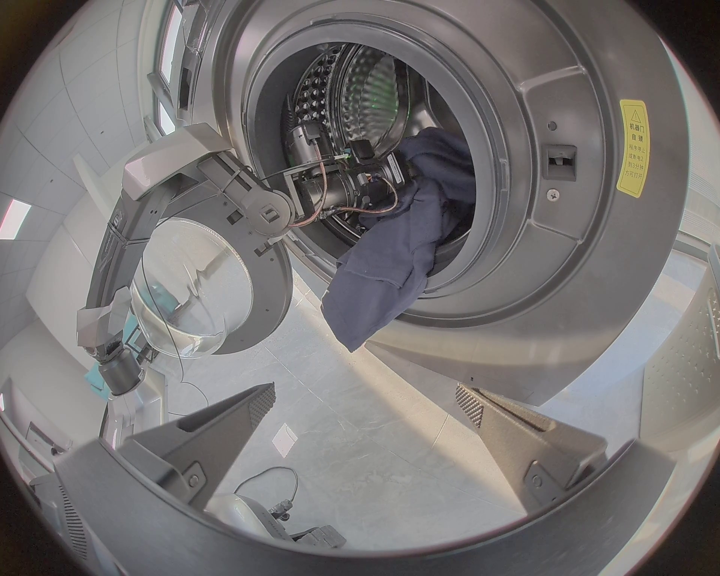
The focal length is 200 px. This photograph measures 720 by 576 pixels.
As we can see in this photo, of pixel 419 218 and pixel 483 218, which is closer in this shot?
pixel 483 218

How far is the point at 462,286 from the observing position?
197 mm

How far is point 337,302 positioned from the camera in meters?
0.301

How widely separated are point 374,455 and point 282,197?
54.1cm

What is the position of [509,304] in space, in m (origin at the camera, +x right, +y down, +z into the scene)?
(0.150, 0.018, 0.171)

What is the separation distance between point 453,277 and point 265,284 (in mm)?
341

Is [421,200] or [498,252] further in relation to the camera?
[421,200]

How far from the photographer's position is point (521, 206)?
0.104 m

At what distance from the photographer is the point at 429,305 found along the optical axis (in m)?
0.266

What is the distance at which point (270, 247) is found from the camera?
334mm

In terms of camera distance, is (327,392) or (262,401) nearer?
(262,401)

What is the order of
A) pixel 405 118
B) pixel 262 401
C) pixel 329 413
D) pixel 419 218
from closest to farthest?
1. pixel 262 401
2. pixel 419 218
3. pixel 405 118
4. pixel 329 413

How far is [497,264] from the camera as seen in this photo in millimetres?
151

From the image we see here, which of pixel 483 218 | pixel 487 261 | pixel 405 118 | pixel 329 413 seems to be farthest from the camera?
pixel 329 413

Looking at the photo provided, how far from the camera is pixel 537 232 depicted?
0.352 ft

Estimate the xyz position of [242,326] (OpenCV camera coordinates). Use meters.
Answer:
(-0.279, 0.091, 0.408)

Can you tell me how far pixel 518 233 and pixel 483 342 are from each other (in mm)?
176

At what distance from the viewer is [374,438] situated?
1.321 feet

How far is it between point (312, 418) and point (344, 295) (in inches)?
17.53

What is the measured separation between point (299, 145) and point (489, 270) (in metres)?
0.260

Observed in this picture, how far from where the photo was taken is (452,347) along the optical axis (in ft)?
0.992

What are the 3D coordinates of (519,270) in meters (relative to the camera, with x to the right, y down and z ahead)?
(0.134, -0.015, 0.139)

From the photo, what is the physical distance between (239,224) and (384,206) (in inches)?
9.71
